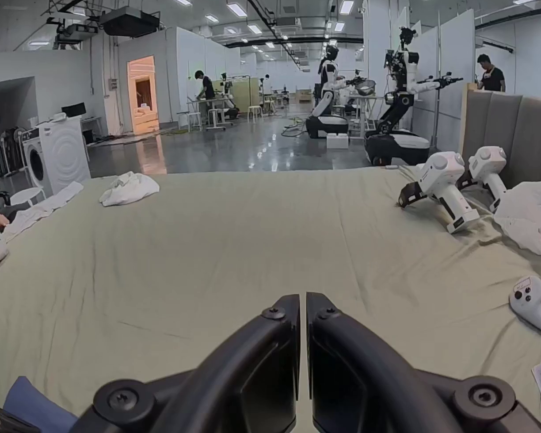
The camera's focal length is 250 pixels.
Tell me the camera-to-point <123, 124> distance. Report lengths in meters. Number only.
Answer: 6.5
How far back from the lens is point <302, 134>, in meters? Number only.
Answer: 4.4
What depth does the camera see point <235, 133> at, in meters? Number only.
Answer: 4.9
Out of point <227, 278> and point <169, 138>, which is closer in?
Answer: point <227, 278>
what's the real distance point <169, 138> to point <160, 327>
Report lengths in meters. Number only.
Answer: 5.6
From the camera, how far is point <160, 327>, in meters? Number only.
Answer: 0.4
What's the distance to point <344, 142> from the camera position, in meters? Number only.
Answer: 3.2
